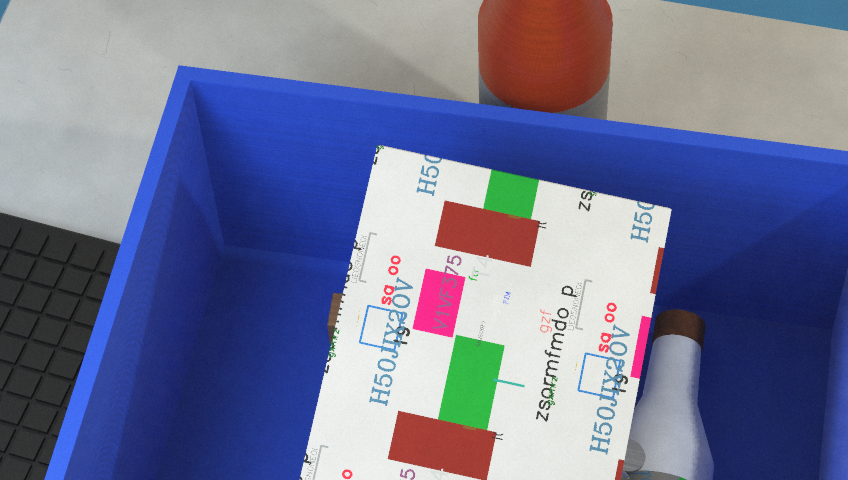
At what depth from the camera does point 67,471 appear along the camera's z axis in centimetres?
102.5

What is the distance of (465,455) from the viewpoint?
1.023 m

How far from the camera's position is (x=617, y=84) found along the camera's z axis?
4.470 feet

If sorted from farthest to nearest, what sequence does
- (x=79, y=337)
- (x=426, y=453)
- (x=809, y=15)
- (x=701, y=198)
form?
(x=809, y=15) → (x=79, y=337) → (x=701, y=198) → (x=426, y=453)

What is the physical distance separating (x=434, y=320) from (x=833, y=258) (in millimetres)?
275

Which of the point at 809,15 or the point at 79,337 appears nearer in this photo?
the point at 79,337

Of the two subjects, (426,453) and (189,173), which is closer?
(426,453)

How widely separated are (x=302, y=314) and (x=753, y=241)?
0.921ft

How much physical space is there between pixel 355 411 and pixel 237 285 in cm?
27.3

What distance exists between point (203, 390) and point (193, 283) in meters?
0.065

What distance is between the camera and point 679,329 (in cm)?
119.9

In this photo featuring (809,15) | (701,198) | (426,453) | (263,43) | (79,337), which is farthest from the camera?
(809,15)

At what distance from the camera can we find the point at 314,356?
1249 mm

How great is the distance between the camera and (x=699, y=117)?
134.5cm

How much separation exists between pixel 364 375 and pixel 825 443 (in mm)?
303

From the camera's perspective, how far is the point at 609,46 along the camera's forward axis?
115.4 centimetres

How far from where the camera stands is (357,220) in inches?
49.06

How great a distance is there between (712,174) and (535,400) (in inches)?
7.52

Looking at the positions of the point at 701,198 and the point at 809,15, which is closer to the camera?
the point at 701,198

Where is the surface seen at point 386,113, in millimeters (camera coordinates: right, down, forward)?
(-21, -71, 1151)

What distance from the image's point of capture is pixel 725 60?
1.371 meters

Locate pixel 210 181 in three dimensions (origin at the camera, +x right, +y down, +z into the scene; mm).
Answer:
(-129, -35, 1239)

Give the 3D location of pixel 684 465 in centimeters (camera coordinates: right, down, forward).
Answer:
(14.4, 12.5, 113.6)
